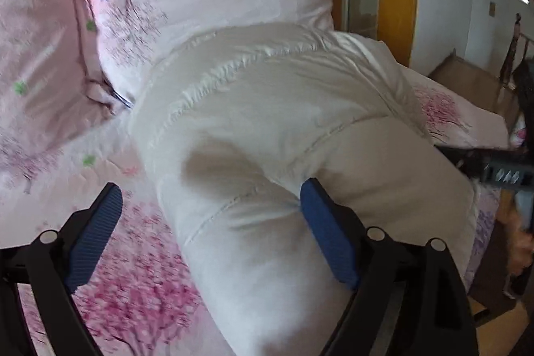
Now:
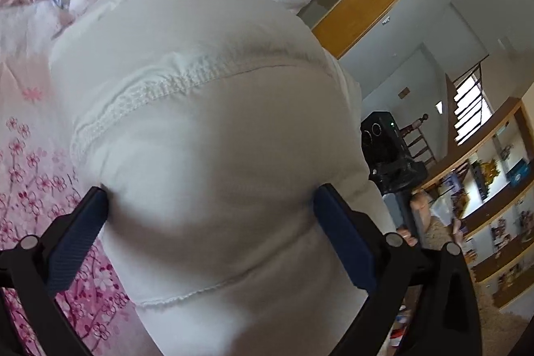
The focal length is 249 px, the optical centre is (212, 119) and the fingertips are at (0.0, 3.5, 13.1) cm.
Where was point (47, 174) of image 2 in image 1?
[147, 215]
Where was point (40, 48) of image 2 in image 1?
[129, 141]
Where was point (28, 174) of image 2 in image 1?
[134, 219]
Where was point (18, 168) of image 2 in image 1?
[126, 217]
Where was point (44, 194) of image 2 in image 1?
[145, 228]
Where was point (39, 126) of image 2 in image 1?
[138, 188]
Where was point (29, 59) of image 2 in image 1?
[124, 150]
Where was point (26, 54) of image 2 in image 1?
[120, 148]
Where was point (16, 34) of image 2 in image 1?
[110, 139]
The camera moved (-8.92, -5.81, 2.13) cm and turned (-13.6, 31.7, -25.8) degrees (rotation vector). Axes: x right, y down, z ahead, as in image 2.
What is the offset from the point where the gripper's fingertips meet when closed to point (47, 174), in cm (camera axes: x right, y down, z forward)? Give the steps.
In image 1: (147, 215)
Lens distortion: too large to triangulate
Depth ≈ 15.6 cm
Right of the camera ≈ -12.5 cm
Down from the camera ≈ 4.2 cm
Offset = (right, down, depth) - fingertips = (-12.5, 4.2, 15.6) - (0.0, 3.5, 13.1) = (-12.5, 0.7, 2.5) cm
Is that point where the fingertips would close? no
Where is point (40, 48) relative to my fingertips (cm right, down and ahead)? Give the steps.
In image 1: (129, 141)
Lens distortion: too large to triangulate
Depth ≈ 21.5 cm
Right of the camera ≈ -18.6 cm
Down from the camera ≈ -7.7 cm
Offset = (right, down, depth) - fingertips = (-18.6, -7.7, 21.5) - (0.0, 3.5, 13.1) = (-18.6, -11.2, 8.4) cm
Is that point where the fingertips would close? no
